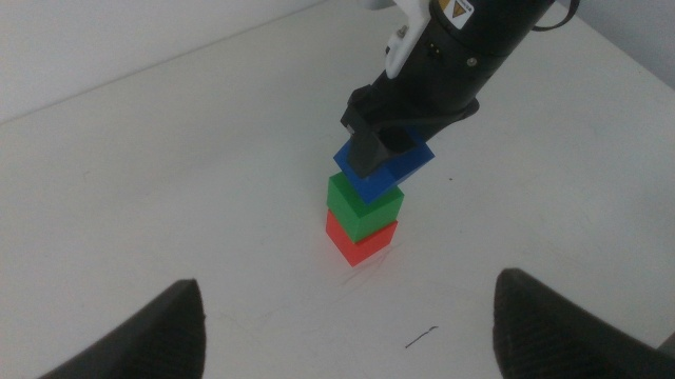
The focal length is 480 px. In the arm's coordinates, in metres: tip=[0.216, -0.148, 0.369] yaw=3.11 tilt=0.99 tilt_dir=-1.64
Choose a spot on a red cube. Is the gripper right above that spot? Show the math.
Red cube: at (359, 251)
Where the gripper would land: below the picture
Error right in the picture ≈ 0.030 m
Error up in the picture ≈ 0.175 m
Picture right, in the arm's axes = (cos(yaw), sin(yaw)) = (cos(3.11), sin(3.11)) = (-1.000, 0.032)
Picture up, in the arm's axes = (-sin(yaw), cos(yaw)) = (-0.032, -1.000)
Move = error right × picture right + error up × picture up = 0.030 × (-1.000, 0.032) + 0.175 × (-0.032, -1.000) = (-0.036, -0.174) m
Goal = tip + move = (0.216, -0.148) + (-0.036, -0.174) = (0.180, -0.322) m
Distance to move = √((-0.036)² + (-0.174)²) = 0.178 m
Lined up (within 0.02 m)? 0.178 ≥ 0.02, so no
